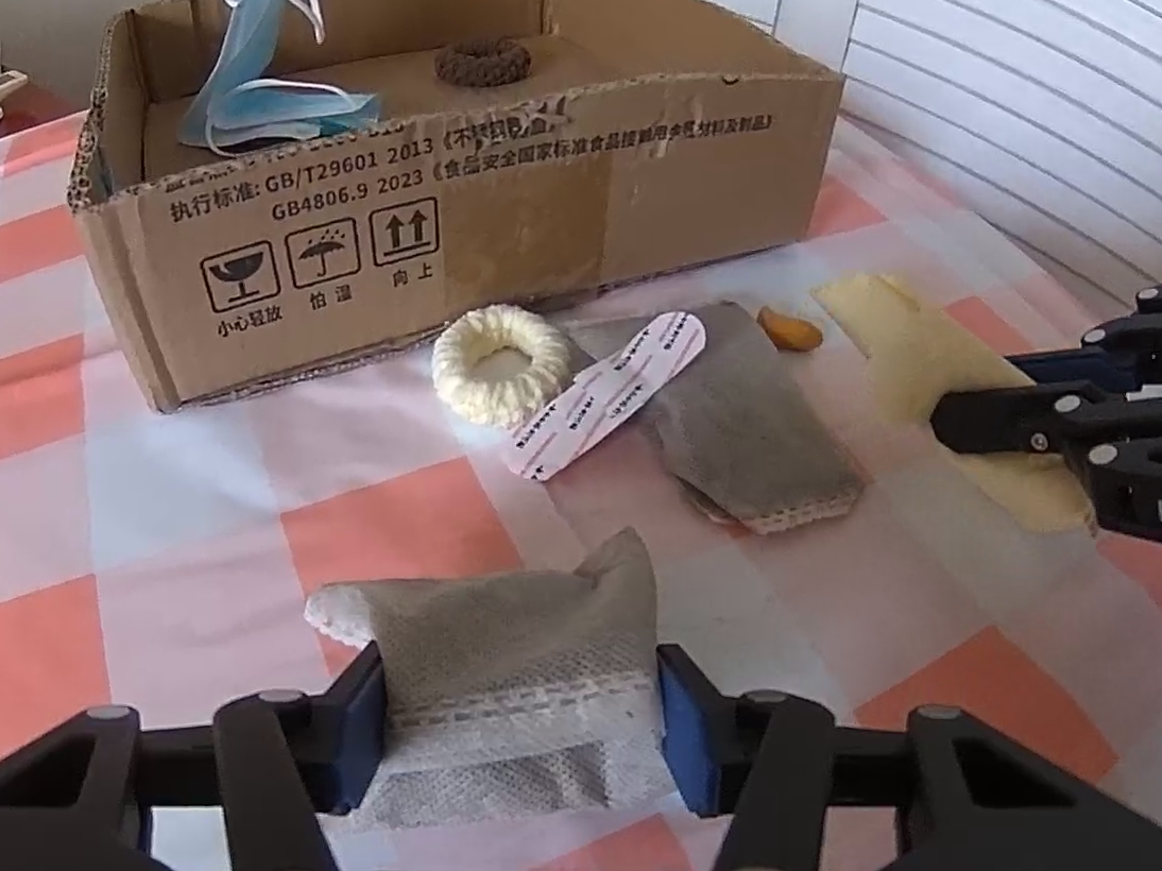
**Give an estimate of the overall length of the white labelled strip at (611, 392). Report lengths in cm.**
Around 6.9 cm, longest side.

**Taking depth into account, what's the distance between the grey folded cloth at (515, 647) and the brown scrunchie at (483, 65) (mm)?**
About 313 mm, straight-line.

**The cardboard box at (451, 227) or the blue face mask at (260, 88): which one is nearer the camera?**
Closer: the cardboard box

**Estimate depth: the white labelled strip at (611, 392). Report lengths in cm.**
The depth is 21.9 cm.

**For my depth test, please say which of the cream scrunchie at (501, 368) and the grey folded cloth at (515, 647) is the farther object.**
The cream scrunchie is the farther one.

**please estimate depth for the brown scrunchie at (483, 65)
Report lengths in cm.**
Its depth is about 35.1 cm.

